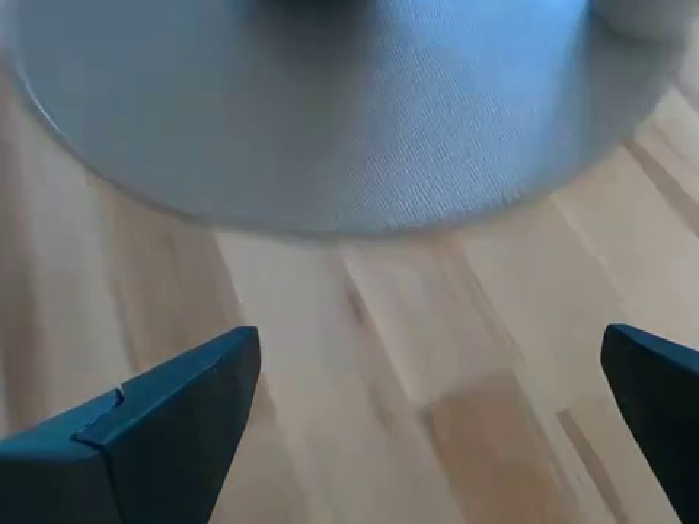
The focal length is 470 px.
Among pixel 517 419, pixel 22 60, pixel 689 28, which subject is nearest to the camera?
pixel 517 419

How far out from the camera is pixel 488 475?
0.458 feet

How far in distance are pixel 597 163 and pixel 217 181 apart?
15.8cm

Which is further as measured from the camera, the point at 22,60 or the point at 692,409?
the point at 22,60

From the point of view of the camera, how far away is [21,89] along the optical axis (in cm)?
24.2

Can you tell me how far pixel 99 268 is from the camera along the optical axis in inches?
7.61

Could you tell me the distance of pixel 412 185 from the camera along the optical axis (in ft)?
0.62

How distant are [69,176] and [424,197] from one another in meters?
0.15

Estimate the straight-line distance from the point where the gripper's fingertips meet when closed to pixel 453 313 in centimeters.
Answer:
5.6

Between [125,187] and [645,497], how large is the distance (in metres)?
0.22

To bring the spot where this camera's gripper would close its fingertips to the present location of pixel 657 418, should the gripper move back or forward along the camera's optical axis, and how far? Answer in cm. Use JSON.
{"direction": "back", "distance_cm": 2.5}

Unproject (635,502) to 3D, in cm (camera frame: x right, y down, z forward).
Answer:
(8.5, 7.2, 13.1)

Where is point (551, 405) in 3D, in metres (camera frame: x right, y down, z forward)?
(0.065, 0.046, 0.145)

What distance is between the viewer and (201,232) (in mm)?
194

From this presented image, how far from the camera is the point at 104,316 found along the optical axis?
18.1 centimetres

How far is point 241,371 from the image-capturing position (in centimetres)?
9.7

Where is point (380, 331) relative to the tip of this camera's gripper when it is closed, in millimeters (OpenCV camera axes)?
(-10, 5, 55)

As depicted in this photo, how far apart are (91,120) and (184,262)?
95 millimetres

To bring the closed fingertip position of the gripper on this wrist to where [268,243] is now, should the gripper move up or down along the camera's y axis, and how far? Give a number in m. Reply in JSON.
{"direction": "up", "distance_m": 0.026}

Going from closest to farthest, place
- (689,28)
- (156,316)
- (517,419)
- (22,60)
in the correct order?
(517,419)
(156,316)
(689,28)
(22,60)

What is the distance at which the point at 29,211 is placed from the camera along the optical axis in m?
0.21

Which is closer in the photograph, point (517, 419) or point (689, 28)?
point (517, 419)

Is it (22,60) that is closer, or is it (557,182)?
(557,182)

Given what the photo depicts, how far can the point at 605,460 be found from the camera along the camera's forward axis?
13.7cm

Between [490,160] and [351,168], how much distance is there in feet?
0.19

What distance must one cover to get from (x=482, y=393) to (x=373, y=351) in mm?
39

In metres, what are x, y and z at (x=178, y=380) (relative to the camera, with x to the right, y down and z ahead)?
(-0.027, 0.019, 0.078)
